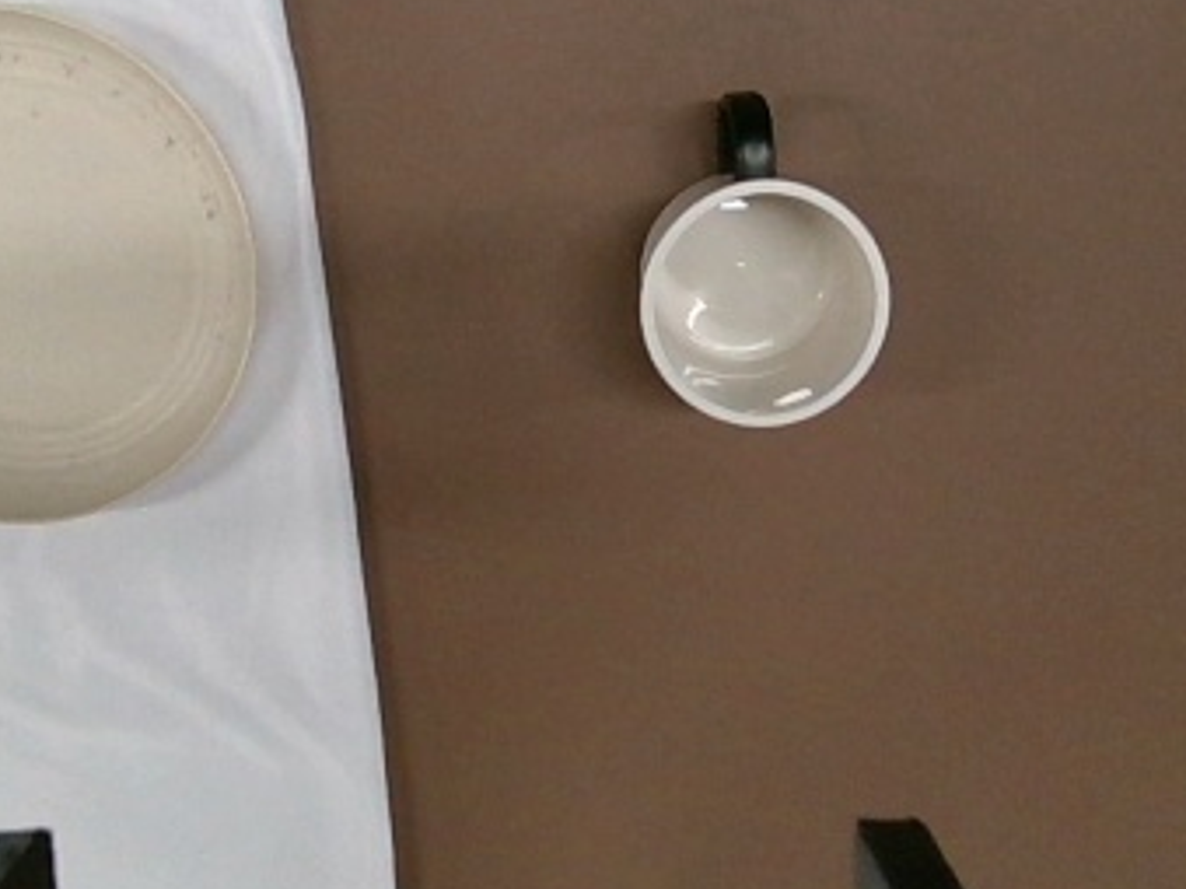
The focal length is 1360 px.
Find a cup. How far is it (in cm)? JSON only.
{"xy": [760, 271], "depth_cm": 59.6}
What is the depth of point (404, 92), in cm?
58.7
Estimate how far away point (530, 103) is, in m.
0.587
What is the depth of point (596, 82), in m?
0.584
